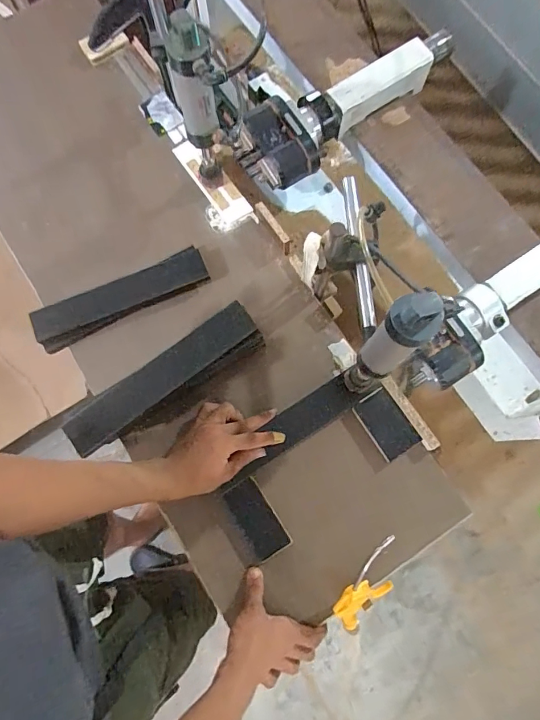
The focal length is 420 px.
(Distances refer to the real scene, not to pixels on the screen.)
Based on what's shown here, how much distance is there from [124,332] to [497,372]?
82.6 centimetres

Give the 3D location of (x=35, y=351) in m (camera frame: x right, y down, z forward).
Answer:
(-0.843, -0.030, 1.517)

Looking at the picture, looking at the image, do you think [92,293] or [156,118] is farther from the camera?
[156,118]

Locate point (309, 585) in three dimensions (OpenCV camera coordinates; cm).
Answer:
(5.8, 32.8, 61.4)

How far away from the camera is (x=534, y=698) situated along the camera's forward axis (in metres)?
1.37

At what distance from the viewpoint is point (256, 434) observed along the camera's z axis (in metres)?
0.61

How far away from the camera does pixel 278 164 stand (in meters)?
0.74

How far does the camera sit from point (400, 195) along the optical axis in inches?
31.28

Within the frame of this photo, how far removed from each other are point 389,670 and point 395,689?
5.0cm

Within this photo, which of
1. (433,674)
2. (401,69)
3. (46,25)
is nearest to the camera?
(401,69)

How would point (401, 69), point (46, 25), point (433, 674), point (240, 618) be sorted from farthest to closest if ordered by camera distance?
1. point (433, 674)
2. point (46, 25)
3. point (401, 69)
4. point (240, 618)

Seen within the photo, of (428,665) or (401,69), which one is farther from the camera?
(428,665)

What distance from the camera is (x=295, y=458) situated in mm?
638

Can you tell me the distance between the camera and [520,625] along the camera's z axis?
135.6 cm

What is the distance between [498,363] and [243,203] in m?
0.67

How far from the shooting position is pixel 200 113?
21.96 inches

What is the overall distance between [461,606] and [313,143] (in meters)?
1.44

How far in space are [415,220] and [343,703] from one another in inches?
57.49

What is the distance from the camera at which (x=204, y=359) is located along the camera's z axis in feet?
1.91

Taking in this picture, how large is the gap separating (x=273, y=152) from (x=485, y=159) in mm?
1551

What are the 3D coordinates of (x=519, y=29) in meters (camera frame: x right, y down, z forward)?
(0.695, -0.919, 1.174)

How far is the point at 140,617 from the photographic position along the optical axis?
657 mm

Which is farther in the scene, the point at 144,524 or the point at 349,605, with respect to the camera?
the point at 144,524
